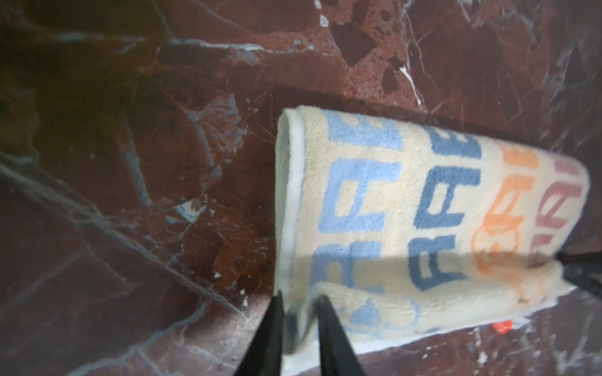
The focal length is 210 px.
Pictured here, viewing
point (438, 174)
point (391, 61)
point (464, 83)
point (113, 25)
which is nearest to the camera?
point (113, 25)

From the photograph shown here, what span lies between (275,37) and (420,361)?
0.726 ft

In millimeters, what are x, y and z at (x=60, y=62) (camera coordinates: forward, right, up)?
(85, -96, 47)

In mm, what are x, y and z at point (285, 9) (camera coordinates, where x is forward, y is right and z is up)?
(115, -8, 90)

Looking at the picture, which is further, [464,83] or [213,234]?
[464,83]

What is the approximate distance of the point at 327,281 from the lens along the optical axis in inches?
4.15

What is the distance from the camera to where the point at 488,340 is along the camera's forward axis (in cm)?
18.3

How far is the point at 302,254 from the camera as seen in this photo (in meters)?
0.102

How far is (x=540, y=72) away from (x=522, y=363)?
0.253 m

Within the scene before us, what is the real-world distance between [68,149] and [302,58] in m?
0.114

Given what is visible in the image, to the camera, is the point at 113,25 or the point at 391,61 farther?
the point at 391,61

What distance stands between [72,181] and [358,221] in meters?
0.126

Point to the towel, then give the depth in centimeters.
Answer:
[426, 211], 12.4 centimeters

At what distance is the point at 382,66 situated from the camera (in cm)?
13.8

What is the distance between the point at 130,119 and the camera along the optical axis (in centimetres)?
9.4

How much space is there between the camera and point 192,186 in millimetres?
103

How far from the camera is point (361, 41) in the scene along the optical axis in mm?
132

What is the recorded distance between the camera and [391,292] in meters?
0.113
